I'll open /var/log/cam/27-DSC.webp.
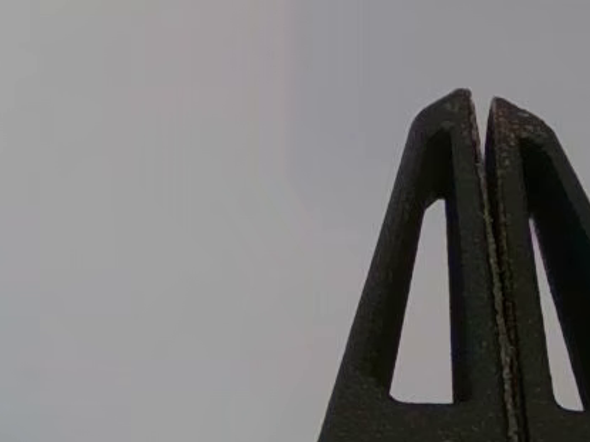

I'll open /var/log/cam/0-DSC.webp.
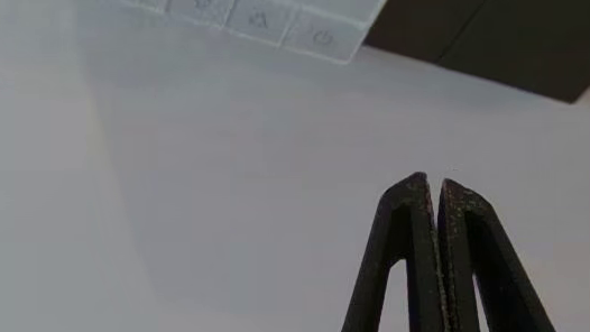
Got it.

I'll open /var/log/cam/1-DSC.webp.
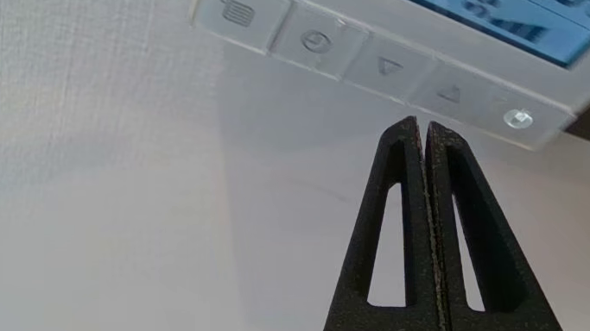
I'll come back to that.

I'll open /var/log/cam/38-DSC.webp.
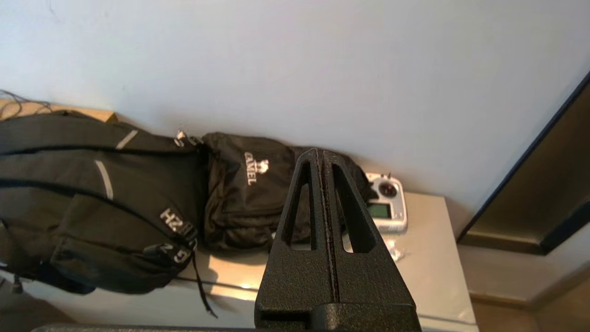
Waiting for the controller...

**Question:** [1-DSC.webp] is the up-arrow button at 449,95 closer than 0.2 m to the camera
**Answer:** yep

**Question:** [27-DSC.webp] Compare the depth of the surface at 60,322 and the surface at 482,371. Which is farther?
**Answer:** That's the surface at 60,322.

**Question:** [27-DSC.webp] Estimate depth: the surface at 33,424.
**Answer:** Roughly 0.463 m.

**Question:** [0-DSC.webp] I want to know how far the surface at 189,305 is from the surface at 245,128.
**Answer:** I get 0.129 m.

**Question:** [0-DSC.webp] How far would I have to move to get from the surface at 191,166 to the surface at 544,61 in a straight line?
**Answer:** It comes to 0.133 m.

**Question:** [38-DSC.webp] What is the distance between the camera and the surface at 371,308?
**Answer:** Approximately 0.066 m.

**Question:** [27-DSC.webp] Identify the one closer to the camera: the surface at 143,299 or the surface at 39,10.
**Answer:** Looks like the surface at 39,10.

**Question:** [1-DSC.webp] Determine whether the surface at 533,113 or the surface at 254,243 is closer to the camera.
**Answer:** The nearer one is the surface at 533,113.

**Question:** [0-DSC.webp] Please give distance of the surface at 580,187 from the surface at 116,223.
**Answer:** That's roughly 0.192 m.

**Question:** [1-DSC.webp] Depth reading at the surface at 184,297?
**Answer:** Roughly 0.247 m.

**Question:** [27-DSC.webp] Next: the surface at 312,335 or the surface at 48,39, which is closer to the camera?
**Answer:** Pretty sure it's the surface at 48,39.

